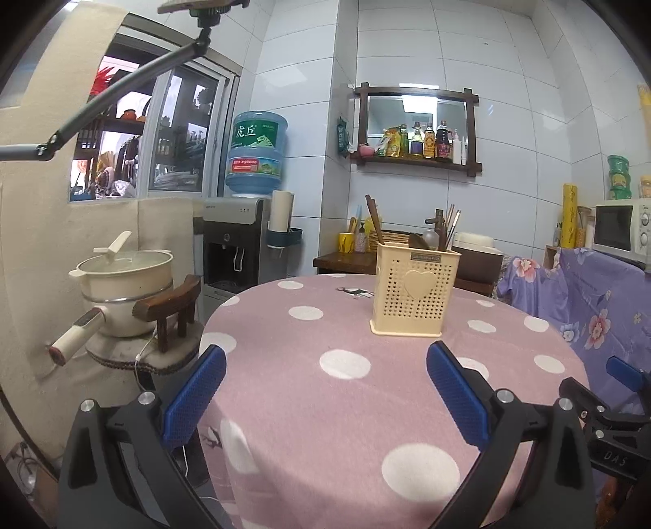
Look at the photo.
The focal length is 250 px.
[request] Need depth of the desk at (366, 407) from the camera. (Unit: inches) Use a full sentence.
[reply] Looking through the camera, the desk at (366, 407) is about 9.5 in away.
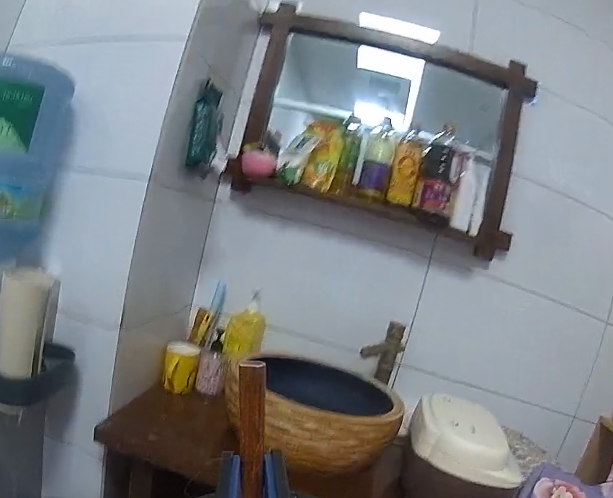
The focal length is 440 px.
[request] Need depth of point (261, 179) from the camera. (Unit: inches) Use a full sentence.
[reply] Looking through the camera, point (261, 179) is about 43.3 in away.
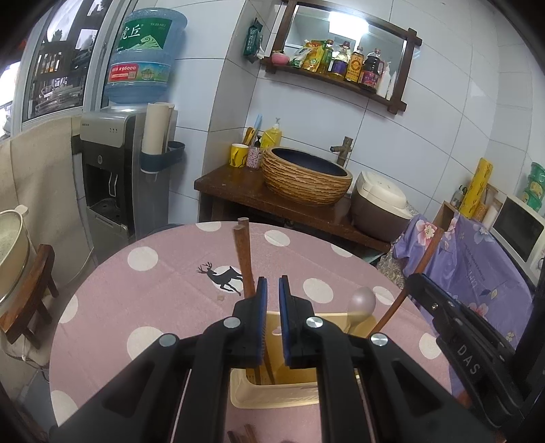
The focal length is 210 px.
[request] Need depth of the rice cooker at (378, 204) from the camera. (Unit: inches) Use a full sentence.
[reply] Looking through the camera, the rice cooker at (378, 204) is about 24.6 in away.
